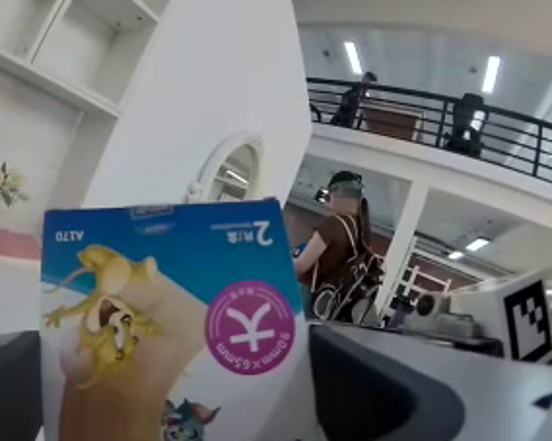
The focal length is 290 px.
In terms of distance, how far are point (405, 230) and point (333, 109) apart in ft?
7.309

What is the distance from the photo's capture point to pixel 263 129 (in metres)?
1.855

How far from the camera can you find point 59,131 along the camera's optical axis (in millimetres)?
751

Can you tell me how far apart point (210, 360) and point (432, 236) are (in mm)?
6528

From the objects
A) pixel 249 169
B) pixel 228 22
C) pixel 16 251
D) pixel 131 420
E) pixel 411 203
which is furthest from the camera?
pixel 411 203

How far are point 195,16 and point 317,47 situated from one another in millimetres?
4759

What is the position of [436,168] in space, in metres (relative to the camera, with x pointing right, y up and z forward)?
(2.127, 0.645, 3.839)

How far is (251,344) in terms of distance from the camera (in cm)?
9.2

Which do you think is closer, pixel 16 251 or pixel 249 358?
pixel 249 358

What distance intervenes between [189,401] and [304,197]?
17.921ft

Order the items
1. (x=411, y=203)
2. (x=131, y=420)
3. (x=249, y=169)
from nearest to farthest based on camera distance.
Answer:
(x=131, y=420) → (x=249, y=169) → (x=411, y=203)

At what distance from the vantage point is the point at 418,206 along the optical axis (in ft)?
12.558

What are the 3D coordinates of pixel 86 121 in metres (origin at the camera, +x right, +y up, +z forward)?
(-0.604, 0.329, 0.783)

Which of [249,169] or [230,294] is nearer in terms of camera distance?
[230,294]

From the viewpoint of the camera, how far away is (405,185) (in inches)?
164.32

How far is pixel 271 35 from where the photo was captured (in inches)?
63.36

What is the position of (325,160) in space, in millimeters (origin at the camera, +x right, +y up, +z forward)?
(757, 888, 4463)

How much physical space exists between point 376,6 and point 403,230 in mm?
3484

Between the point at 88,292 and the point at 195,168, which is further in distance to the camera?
the point at 195,168

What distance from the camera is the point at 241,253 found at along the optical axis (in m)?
0.101

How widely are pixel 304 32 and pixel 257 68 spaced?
4.168 metres

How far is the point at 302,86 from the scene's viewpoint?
2.148 meters

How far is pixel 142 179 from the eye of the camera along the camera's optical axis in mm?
1136
